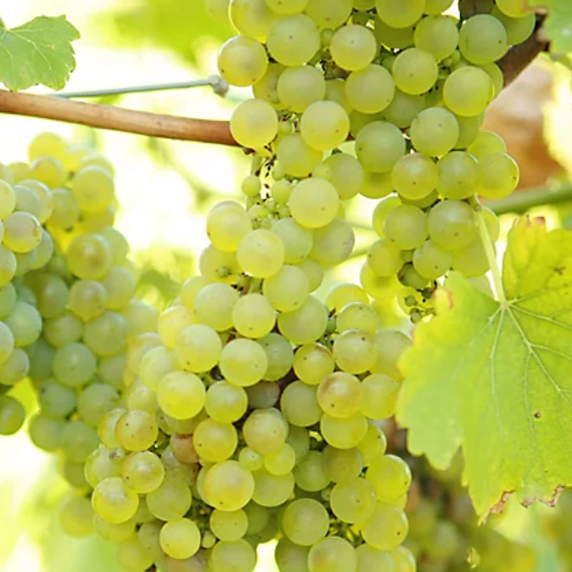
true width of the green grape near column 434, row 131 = 0.5 inches
